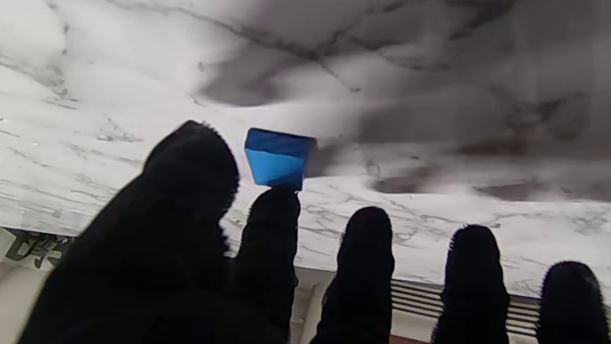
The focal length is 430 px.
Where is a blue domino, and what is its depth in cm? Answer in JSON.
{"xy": [274, 149], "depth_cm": 13.9}
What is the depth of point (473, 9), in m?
0.07
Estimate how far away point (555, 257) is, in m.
0.24
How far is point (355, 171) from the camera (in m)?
0.16
